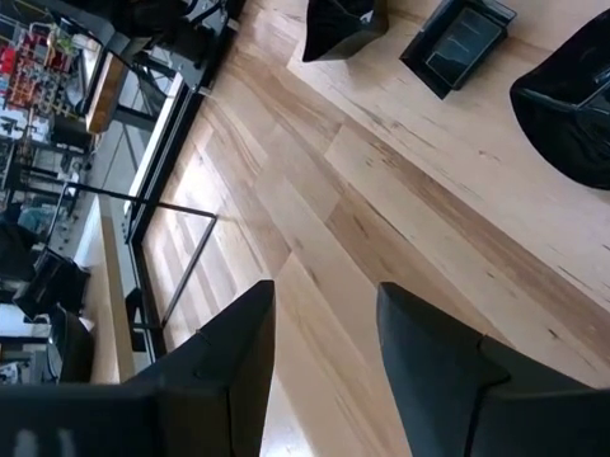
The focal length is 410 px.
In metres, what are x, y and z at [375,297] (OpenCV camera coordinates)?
(0.053, 0.052, 0.309)

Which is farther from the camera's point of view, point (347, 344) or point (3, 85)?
point (3, 85)

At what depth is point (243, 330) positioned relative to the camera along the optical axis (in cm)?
7.5

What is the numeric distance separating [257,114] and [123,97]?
1375 millimetres

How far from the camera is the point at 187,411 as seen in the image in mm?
40

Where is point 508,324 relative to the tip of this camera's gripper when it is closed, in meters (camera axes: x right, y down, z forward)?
(0.107, 0.034, 0.122)

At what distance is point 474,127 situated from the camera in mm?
273

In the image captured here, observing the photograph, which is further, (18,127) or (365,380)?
(18,127)

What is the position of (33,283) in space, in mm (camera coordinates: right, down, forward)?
(-272, 55, 402)

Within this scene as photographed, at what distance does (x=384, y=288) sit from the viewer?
10.5cm

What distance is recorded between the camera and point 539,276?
0.224 m

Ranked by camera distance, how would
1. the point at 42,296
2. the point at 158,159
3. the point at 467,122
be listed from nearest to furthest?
the point at 467,122, the point at 42,296, the point at 158,159

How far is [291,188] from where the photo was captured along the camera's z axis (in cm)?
42.3

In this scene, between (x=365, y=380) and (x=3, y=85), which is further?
(x=3, y=85)

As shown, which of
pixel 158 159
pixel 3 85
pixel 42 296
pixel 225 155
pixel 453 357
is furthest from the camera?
pixel 3 85

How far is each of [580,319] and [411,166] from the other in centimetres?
14.9

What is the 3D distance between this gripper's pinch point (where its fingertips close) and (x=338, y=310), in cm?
23.3

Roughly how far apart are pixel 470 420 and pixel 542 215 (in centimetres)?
20.0

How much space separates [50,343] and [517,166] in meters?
0.390

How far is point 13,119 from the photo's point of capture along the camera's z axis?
3908mm

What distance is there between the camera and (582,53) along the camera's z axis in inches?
8.17

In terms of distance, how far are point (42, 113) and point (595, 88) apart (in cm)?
476.6

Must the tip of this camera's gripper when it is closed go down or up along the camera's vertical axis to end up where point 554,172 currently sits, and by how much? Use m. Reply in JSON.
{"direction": "up", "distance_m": 0.051}

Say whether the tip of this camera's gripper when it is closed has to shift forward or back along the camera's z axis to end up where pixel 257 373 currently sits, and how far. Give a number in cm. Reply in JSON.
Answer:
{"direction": "back", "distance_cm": 3.2}

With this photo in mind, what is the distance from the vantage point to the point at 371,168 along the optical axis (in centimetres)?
34.0

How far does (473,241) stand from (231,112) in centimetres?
41.2

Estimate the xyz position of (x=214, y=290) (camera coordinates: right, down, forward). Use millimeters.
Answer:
(-113, 77, 508)
